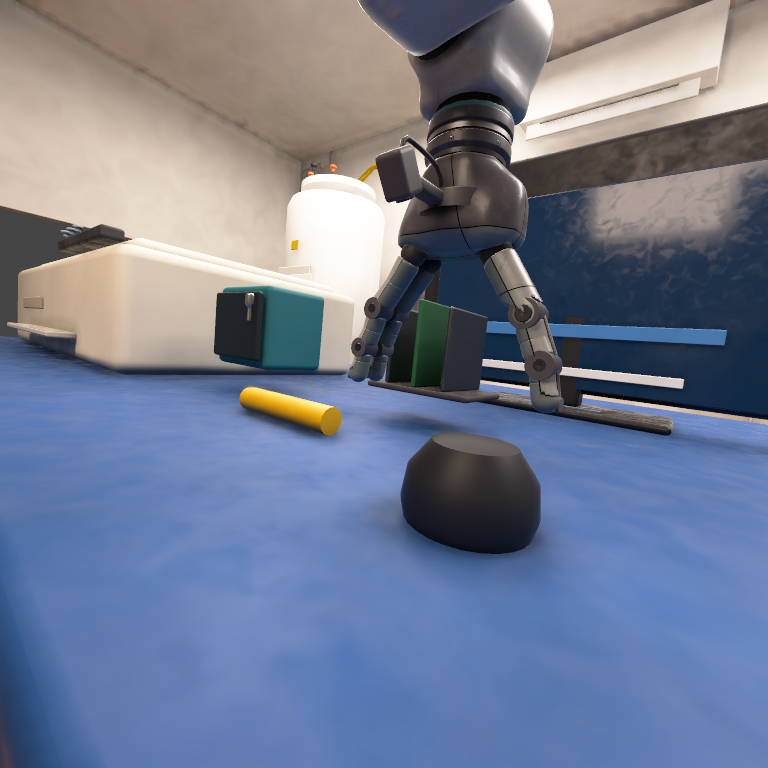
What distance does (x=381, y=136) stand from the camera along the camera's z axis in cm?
459.7

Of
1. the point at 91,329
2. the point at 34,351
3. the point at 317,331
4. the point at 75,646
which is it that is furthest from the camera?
the point at 34,351

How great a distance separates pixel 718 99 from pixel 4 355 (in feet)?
14.03

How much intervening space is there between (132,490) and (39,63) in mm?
5124

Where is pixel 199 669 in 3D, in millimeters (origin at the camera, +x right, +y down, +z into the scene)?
(-63, 97, 127)

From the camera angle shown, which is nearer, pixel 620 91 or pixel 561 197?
pixel 561 197

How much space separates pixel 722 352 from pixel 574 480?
58.4 centimetres

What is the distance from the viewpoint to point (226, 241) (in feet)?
15.86

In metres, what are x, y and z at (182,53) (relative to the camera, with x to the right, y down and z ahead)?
(-1.934, -3.171, 3.581)

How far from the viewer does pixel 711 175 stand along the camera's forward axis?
2.355ft

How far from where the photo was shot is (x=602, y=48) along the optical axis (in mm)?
2927

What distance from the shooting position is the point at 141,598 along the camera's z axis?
0.16 metres

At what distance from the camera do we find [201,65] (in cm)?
371.9

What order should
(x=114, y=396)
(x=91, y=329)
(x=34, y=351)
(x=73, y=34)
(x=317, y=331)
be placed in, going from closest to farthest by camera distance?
(x=114, y=396) < (x=317, y=331) < (x=91, y=329) < (x=34, y=351) < (x=73, y=34)

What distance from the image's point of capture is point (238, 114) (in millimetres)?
4491

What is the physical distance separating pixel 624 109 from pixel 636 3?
65.7 cm

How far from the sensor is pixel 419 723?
0.12 metres

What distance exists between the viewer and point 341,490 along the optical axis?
29.4cm

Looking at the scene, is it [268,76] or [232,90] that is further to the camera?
[232,90]

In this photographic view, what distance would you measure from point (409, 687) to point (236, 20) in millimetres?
4546

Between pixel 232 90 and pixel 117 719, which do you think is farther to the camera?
pixel 232 90

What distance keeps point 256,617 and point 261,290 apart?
63.9 centimetres

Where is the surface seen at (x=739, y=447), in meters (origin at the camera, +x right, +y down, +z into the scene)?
(0.631, 0.113, 0.663)
